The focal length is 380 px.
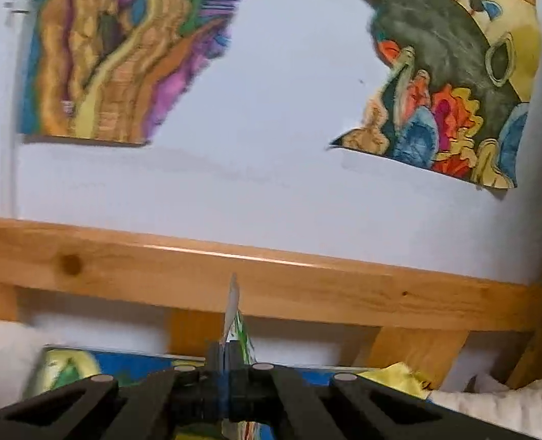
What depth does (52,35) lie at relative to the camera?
0.265m

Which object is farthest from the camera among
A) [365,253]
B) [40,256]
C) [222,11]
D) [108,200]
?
[365,253]

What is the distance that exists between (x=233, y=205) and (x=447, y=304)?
0.737 feet

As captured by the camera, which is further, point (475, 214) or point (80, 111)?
point (475, 214)

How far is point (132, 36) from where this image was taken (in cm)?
28.2

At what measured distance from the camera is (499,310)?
35.1 centimetres

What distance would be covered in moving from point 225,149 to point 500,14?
1.122 ft

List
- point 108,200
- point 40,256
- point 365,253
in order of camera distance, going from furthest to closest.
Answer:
point 365,253 > point 108,200 > point 40,256

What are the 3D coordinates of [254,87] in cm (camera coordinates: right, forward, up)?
(-1.2, 31.6, 11.5)

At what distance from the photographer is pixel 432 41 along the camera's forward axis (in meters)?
0.322

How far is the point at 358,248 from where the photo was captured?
37.9 cm

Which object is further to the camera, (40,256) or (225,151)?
(225,151)

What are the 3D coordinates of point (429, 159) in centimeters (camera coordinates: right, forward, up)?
(16.3, 36.2, 6.4)

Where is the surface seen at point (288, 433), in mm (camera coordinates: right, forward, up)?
(5, 71, -44)

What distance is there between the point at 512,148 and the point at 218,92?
1.091 feet

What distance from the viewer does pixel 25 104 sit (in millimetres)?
280

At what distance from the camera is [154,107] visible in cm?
30.5

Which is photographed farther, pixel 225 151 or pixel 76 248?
pixel 225 151

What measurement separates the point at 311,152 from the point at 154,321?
20.3 cm

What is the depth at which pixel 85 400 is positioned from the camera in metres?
0.072

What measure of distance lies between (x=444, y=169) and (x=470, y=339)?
0.208 m

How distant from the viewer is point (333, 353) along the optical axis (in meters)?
0.339

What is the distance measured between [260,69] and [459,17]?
0.219 metres
